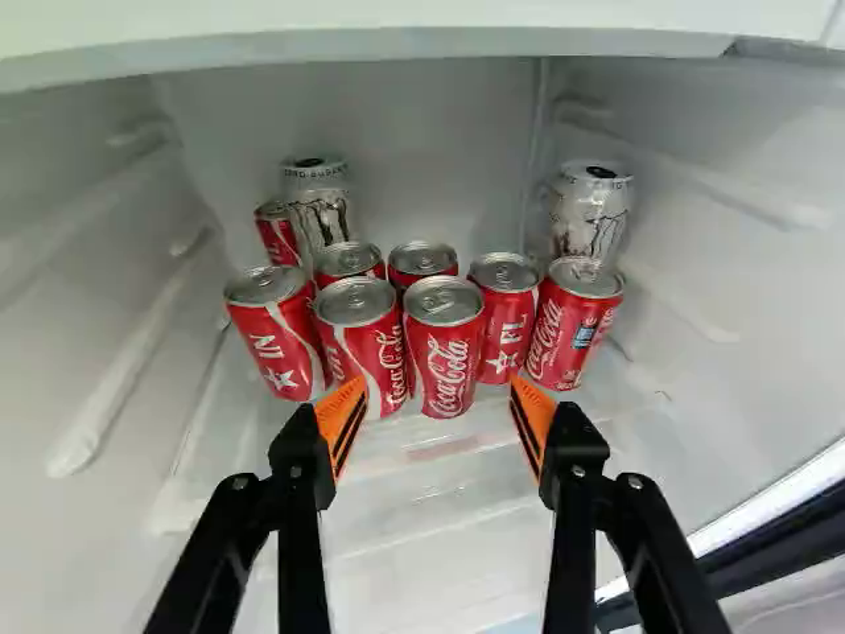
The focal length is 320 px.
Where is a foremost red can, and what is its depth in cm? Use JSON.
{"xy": [268, 300], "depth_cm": 20.6}
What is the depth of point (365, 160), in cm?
34.1
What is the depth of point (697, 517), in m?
0.263
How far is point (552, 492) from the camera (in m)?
0.125
